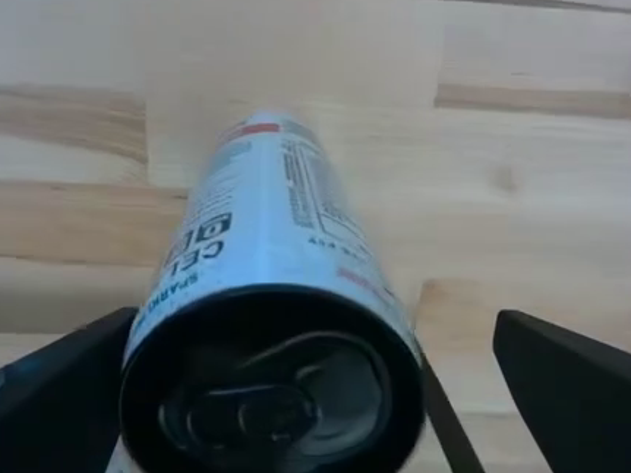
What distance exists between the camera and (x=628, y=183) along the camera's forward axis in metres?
0.24

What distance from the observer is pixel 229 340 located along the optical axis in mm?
75

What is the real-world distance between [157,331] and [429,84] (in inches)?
7.10

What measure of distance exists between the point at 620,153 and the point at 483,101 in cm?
7.5

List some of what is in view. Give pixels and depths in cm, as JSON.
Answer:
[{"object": "can", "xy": [274, 315], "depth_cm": 7.5}]

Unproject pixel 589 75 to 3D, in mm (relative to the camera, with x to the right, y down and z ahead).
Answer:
(121, -71, 221)

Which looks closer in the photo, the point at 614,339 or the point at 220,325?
the point at 220,325

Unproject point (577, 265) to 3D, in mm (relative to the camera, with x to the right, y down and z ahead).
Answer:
(138, 16, 261)

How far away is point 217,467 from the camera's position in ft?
0.26

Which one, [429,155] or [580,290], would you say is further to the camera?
[580,290]

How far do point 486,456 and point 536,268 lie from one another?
0.447 ft

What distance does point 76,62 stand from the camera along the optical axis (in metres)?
0.20

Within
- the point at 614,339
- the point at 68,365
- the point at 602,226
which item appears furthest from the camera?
the point at 614,339

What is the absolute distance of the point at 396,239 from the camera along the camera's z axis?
0.799ft

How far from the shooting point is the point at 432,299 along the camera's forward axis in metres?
0.26

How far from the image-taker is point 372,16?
0.20 meters

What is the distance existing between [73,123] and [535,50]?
205 millimetres

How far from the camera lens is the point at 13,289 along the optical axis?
23.3 centimetres
